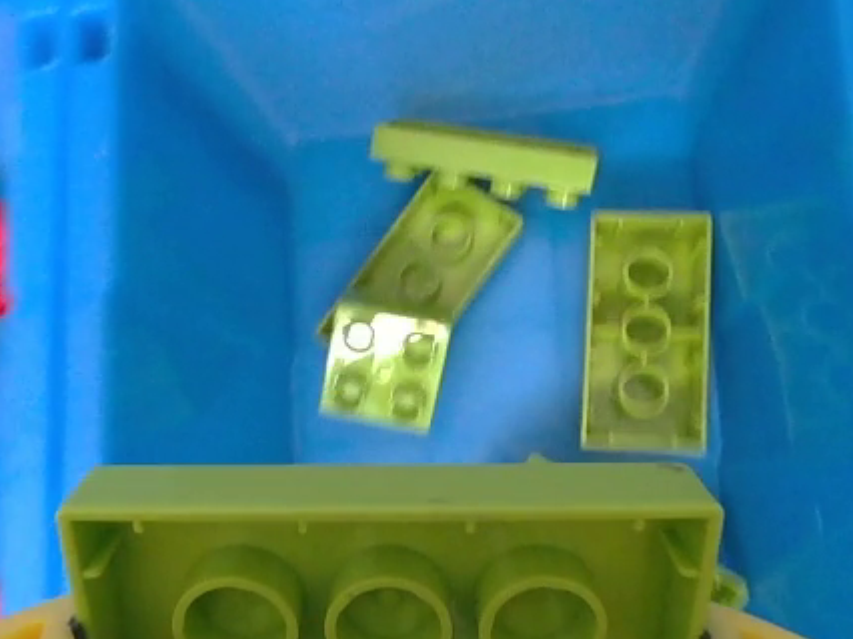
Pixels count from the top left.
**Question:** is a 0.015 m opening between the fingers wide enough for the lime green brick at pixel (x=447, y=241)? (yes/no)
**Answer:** no

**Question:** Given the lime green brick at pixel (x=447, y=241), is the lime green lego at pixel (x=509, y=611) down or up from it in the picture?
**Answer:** down

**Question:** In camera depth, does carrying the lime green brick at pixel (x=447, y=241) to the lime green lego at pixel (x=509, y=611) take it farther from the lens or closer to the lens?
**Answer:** closer

